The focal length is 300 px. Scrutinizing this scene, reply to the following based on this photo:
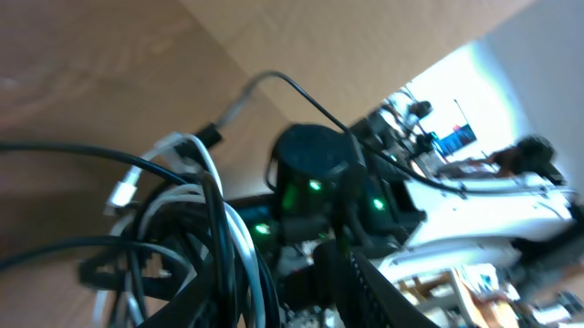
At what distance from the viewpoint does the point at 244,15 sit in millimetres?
761

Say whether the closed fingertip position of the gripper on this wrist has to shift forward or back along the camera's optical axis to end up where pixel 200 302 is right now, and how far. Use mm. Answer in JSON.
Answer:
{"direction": "back", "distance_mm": 34}

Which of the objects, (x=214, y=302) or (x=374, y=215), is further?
(x=374, y=215)

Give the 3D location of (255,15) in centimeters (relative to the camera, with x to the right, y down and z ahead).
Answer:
(-10.3, -38.6, 76.3)

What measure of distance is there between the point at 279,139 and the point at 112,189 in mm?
261

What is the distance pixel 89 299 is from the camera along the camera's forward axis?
0.951ft

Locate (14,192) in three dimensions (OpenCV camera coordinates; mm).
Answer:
(-274, 28, 286)

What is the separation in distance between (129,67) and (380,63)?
24.48 inches

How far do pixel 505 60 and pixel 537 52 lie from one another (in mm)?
254

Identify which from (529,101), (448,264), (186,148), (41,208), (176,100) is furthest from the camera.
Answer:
(529,101)

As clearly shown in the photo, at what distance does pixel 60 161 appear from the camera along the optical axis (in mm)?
335

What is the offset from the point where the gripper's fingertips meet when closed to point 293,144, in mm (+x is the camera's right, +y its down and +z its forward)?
(0, -49, 131)

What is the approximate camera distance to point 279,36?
2.610 ft

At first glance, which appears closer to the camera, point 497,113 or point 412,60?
point 412,60

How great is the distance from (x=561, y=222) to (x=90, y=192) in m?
0.52

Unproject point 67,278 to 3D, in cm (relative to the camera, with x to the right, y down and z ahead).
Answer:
(-22.1, 11.1, 28.4)

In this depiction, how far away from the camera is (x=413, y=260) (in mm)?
358

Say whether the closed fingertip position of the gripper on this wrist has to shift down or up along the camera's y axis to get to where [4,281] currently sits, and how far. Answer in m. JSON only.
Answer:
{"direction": "down", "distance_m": 0.067}

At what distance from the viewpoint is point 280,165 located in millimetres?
222

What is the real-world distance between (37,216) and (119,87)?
240 millimetres

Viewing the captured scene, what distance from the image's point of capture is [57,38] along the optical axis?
41.7 centimetres

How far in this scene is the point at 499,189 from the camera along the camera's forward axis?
12.06 inches

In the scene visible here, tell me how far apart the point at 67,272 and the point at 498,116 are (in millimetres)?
3721

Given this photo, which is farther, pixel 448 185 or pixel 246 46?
pixel 246 46

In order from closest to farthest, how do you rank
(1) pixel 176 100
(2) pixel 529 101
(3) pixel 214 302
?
(3) pixel 214 302, (1) pixel 176 100, (2) pixel 529 101

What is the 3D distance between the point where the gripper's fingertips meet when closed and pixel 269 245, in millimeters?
171

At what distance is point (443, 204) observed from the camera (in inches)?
11.29
